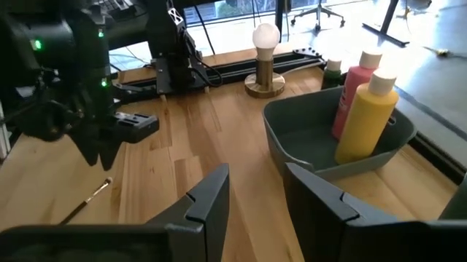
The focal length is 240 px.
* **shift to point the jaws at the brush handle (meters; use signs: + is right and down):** [-0.260, 0.186]
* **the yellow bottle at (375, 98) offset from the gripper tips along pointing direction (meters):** 0.191
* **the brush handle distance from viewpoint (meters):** 0.346
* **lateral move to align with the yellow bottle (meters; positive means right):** 0.159
